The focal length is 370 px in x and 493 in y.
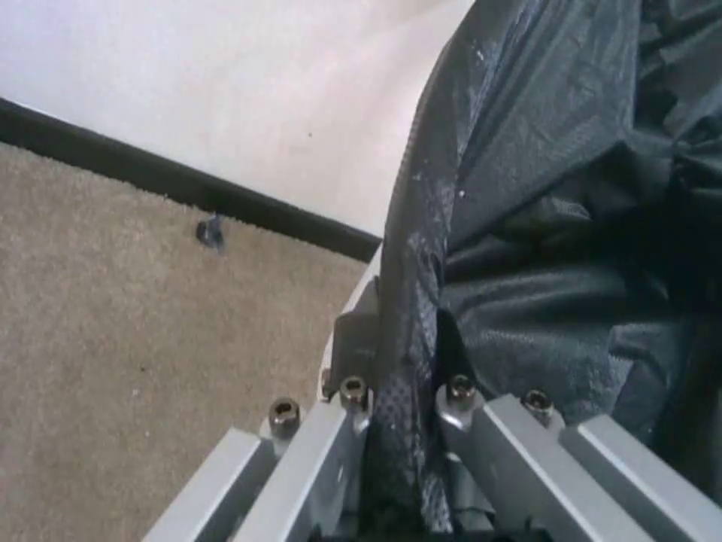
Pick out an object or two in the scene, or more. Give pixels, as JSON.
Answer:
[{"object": "cream-white plastic trash bin", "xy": [361, 285]}]

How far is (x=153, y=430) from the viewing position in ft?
1.41

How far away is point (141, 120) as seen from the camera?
463mm

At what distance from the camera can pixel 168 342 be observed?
0.47 m

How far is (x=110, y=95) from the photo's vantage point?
438 mm

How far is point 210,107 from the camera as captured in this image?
457 mm

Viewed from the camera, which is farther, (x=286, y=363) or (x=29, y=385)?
(x=286, y=363)

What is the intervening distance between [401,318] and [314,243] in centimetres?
56.1

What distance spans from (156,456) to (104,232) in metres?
0.23

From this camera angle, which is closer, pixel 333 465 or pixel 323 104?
pixel 333 465

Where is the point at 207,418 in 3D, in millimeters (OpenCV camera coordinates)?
(-194, 138, 466)

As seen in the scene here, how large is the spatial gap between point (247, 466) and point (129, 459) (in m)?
0.42

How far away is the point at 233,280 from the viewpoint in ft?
1.81

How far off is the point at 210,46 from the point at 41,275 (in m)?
0.29

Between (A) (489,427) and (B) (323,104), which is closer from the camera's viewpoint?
(A) (489,427)

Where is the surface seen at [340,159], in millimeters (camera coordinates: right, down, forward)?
(-27, -124, 531)

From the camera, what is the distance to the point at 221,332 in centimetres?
51.5

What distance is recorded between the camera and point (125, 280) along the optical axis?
18.71 inches
